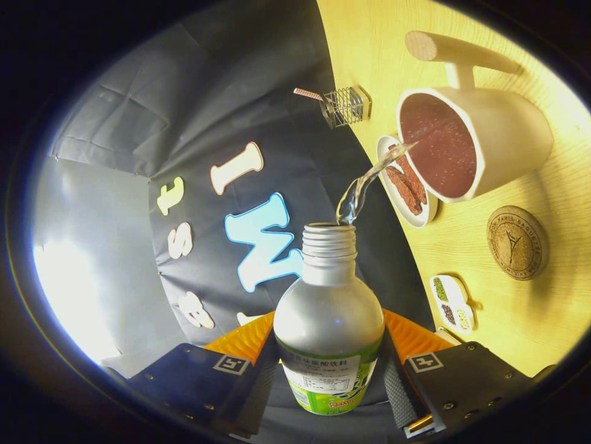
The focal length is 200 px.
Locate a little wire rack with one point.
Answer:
[347,106]

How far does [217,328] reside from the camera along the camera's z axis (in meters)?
0.79

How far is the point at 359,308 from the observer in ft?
0.29

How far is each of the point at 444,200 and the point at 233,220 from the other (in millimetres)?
781

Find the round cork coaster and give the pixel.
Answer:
[518,242]

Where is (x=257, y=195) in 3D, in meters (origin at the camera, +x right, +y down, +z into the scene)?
(-0.153, -0.120, 0.777)

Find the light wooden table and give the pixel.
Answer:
(570, 184)

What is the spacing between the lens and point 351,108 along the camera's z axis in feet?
1.29

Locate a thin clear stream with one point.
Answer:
(367, 181)

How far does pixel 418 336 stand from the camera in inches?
3.06

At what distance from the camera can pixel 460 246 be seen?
0.24 m

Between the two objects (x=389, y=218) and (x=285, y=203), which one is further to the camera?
(x=285, y=203)

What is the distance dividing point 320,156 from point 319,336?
27.97 inches

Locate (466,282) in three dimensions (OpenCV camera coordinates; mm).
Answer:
(290, 120, 239)

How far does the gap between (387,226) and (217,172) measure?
2.569 feet

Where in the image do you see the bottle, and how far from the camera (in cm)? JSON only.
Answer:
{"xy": [329, 320], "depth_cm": 8.4}

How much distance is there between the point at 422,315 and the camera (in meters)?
0.49

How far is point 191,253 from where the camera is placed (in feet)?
2.92

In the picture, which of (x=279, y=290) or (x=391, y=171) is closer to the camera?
(x=391, y=171)

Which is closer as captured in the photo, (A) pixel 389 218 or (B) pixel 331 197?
(A) pixel 389 218

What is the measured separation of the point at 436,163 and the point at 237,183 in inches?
31.76

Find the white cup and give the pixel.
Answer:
(471, 145)

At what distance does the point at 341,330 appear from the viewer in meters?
0.08
